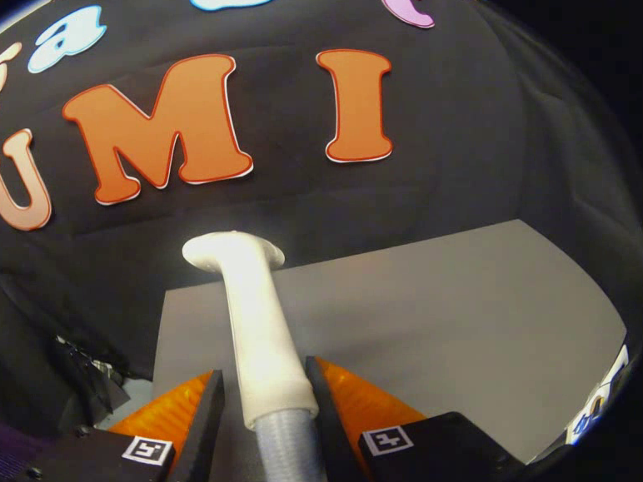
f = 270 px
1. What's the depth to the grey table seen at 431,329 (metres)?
about 0.221 m
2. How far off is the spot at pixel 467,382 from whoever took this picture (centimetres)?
about 16.8 cm
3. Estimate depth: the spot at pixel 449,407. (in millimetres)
about 152 mm
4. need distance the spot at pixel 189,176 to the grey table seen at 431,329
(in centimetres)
about 52.1 cm
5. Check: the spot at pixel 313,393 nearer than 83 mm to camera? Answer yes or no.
no
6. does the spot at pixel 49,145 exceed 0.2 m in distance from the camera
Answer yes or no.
yes
